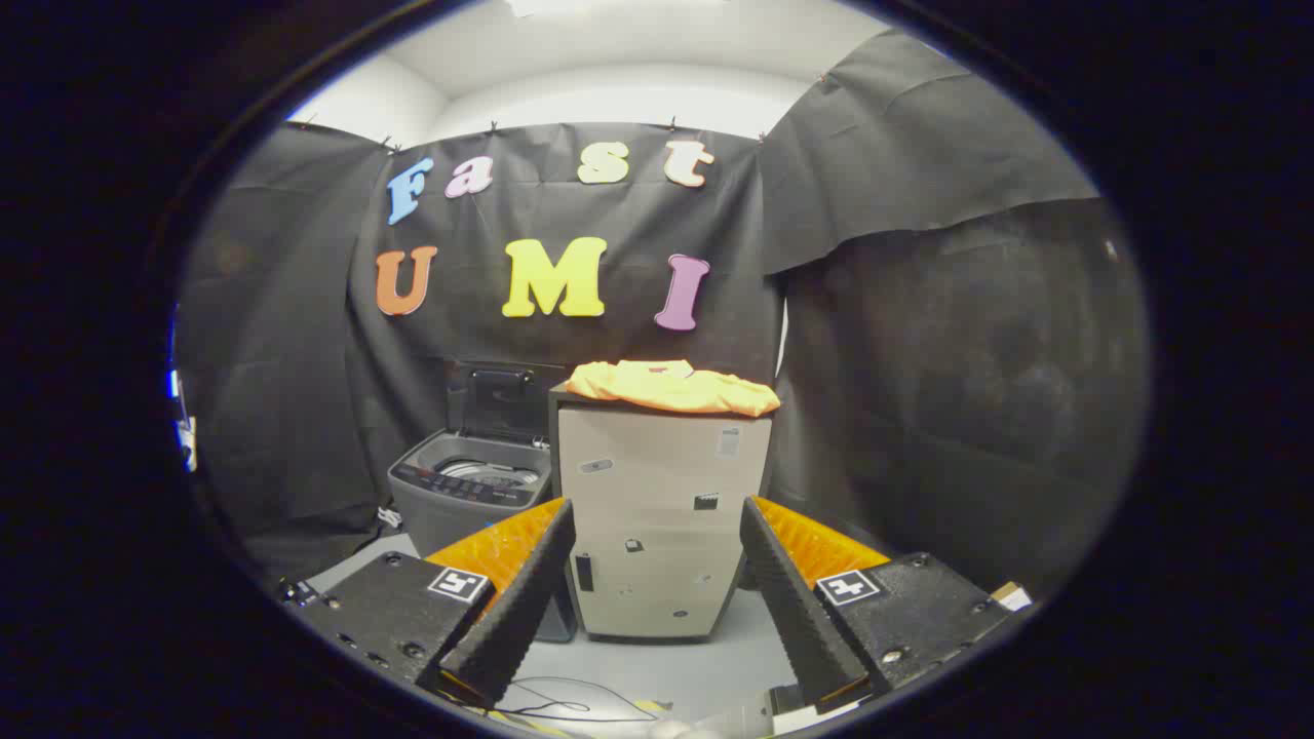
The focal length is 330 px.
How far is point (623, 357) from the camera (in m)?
1.125
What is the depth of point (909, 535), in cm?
49.3
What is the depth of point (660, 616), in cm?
60.4
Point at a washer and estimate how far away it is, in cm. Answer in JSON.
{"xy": [467, 503], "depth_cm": 46.4}
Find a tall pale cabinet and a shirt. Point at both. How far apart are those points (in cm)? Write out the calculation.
Tall pale cabinet: pixel (662, 523), depth ≈ 55.4 cm
Shirt: pixel (672, 388), depth ≈ 55.1 cm
Offset in the image plane ≈ 29.2 cm
Depth offset = 55.4 - 55.1 = 0.3 cm
Distance = sqrt(offset in the image plane^2 + depth offset^2) = sqrt(29.2^2 + 0.3^2) = 29.2 cm
